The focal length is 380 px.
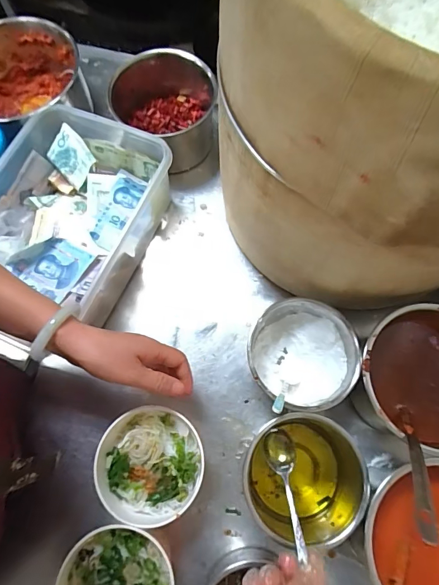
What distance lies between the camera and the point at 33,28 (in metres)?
0.598

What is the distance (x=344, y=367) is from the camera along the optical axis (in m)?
0.481

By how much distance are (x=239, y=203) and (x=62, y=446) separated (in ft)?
1.259

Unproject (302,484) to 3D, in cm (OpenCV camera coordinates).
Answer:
(10.4, 23.9, 48.1)

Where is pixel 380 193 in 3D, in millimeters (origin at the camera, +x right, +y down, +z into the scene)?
(109, -67, 258)

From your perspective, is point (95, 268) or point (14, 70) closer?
point (95, 268)

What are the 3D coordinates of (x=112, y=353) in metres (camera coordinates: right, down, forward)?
(-0.105, 0.060, 0.378)

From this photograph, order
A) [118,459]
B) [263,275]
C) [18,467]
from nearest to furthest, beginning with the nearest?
[18,467]
[118,459]
[263,275]

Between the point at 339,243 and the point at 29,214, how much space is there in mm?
443

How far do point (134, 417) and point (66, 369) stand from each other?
5.59 inches

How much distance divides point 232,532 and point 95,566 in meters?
0.161

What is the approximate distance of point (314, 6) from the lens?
0.669 ft

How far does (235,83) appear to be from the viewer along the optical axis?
0.320 m

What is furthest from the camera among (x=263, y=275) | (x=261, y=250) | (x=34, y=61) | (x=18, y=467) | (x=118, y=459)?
(x=34, y=61)

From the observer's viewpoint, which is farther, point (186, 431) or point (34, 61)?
point (34, 61)

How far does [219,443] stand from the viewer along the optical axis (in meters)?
0.503

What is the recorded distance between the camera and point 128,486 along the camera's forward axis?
1.409ft

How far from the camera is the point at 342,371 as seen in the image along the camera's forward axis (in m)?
0.480

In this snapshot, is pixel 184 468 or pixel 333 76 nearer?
pixel 333 76

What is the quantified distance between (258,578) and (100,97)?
74.0 centimetres

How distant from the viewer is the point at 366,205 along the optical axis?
0.276 metres

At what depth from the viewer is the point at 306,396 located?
49.7 cm
